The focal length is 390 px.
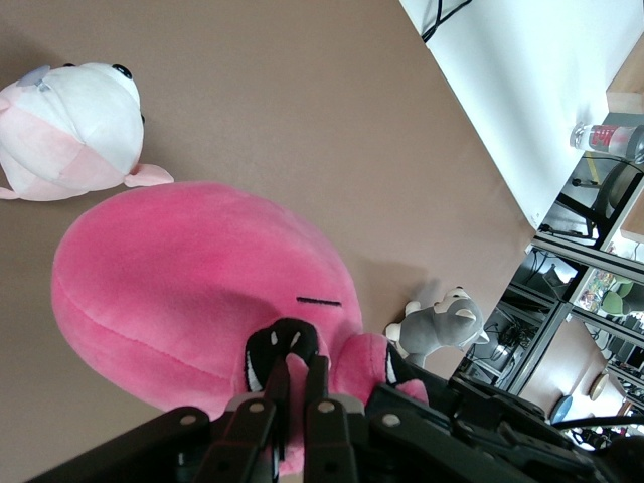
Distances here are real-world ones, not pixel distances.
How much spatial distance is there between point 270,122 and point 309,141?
74mm

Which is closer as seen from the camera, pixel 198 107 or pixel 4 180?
pixel 4 180

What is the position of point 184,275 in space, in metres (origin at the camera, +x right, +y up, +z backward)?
(-0.069, -0.014, -0.192)

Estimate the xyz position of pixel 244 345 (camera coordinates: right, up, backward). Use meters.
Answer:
(-0.037, -0.045, -0.175)

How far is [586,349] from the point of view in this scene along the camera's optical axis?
1.91m

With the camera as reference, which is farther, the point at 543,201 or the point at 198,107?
the point at 543,201

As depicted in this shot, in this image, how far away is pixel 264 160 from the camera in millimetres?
568

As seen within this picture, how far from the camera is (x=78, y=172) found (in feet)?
1.01

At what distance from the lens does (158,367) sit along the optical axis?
0.576 feet

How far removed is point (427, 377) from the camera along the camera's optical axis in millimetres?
247

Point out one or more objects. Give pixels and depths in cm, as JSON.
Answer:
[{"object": "toy", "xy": [181, 272], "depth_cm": 19.2}]

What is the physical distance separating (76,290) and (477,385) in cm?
24.4

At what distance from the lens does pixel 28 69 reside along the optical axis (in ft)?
1.26

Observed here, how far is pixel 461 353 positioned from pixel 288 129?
815 mm

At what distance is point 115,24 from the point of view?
1.354 ft

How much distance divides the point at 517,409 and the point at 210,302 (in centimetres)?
20.1

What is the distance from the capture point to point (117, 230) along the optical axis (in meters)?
0.20
